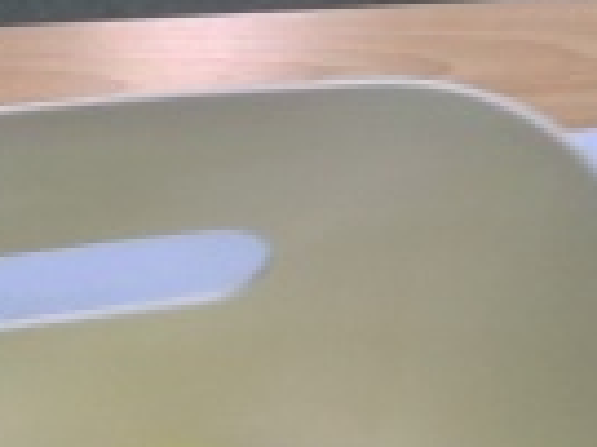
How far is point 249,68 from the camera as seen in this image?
1.377 ft

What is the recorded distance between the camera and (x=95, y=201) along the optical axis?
0.179 meters

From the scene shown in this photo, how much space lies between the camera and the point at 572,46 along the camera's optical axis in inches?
18.44

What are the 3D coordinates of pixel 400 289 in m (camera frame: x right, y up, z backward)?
(0.022, -0.015, -0.215)

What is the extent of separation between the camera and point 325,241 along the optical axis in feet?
0.667

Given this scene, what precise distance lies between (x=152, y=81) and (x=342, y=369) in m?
0.206

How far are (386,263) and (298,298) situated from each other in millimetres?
22

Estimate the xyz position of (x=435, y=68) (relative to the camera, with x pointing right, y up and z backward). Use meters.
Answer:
(0.059, 0.067, -0.441)

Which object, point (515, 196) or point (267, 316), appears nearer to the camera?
point (515, 196)

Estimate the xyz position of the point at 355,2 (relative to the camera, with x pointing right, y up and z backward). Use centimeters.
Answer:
(8.2, 33.2, -152.5)

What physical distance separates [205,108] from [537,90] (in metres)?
0.302

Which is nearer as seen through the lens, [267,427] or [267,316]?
[267,316]

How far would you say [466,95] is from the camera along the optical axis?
0.178 meters

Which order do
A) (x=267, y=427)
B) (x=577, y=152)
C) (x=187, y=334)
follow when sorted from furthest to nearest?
(x=267, y=427), (x=187, y=334), (x=577, y=152)

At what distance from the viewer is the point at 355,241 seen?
204mm

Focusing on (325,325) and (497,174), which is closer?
(497,174)

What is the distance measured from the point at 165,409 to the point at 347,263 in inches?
2.46

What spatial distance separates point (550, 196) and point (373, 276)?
0.048 m

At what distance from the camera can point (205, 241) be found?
32.1 centimetres

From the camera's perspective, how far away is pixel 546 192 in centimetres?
17.8

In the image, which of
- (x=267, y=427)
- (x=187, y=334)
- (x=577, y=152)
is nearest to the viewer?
(x=577, y=152)

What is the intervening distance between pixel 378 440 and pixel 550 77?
248 mm

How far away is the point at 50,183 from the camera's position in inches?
6.79
